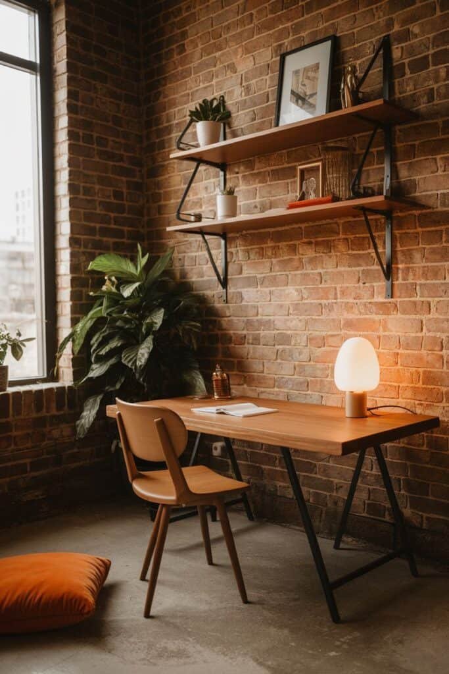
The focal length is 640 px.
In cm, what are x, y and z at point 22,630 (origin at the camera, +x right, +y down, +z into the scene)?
(-74, 108, 235)

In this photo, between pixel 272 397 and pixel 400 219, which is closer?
pixel 400 219

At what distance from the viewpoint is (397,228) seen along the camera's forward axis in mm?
3055

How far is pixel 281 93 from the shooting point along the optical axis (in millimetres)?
3465

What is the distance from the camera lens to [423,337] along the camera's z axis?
2961mm

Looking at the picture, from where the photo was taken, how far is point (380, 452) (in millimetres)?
2859

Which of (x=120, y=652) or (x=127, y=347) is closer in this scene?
(x=120, y=652)

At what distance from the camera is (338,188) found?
3.12m

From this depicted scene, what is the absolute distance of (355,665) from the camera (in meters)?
2.13

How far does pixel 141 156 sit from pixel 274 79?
1235 millimetres

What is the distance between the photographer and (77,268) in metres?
4.01

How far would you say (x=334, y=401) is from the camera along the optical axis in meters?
3.34

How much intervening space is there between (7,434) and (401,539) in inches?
86.6

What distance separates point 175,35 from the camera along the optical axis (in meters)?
4.13

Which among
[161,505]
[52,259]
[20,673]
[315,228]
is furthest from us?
[52,259]

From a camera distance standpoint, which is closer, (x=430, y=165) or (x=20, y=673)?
(x=20, y=673)

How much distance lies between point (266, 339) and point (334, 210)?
2.94 feet

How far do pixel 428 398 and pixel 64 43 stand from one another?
3.03 meters

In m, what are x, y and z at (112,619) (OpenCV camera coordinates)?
(-0.44, 1.10, 2.48)

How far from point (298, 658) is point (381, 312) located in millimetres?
1620

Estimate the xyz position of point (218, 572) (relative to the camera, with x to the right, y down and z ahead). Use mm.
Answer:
(-27, 1076, 2910)

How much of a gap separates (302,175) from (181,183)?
1.14 m

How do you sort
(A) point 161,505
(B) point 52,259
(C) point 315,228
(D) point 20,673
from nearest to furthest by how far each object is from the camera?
(D) point 20,673 → (A) point 161,505 → (C) point 315,228 → (B) point 52,259
